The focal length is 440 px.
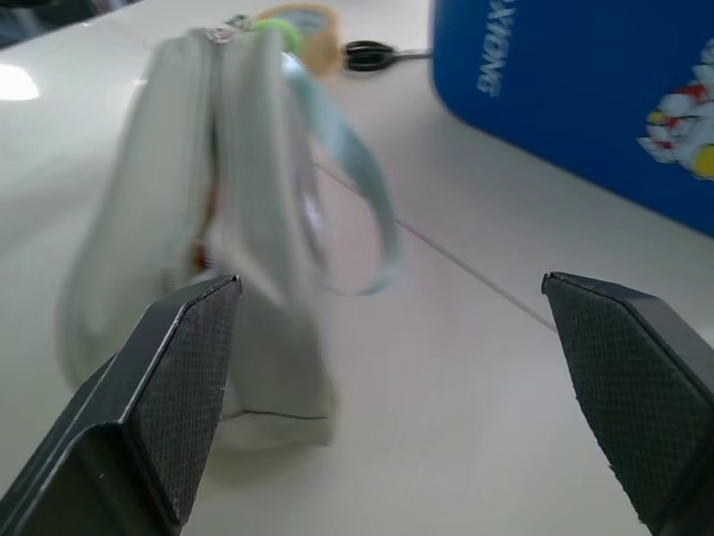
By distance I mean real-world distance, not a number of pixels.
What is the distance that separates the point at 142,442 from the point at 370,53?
1.754 ft

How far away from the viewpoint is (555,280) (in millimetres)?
101

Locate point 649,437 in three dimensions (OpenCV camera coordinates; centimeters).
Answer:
(4.5, 2.6, 6.6)

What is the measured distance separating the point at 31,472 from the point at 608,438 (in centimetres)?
8.7

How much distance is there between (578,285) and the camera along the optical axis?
9.0 centimetres

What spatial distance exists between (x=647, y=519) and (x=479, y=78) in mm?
379

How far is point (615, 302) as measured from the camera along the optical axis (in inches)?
3.00

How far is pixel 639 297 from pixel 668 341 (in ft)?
0.039

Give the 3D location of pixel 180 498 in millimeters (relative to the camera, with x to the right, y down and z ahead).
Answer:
(-27, 35, 67)

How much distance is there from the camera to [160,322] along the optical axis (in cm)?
7.1

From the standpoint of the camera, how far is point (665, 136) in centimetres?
30.4

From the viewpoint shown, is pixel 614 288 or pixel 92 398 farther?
pixel 614 288

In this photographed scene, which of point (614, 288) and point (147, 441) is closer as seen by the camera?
point (147, 441)

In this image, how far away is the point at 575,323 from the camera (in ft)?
0.295

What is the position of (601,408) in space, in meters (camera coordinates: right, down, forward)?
(0.045, 0.025, 0.079)

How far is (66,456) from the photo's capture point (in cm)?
5.2

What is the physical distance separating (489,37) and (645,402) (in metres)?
0.353

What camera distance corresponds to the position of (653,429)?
0.215 ft

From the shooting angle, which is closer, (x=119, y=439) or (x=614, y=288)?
(x=119, y=439)

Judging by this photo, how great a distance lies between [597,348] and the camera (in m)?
0.080
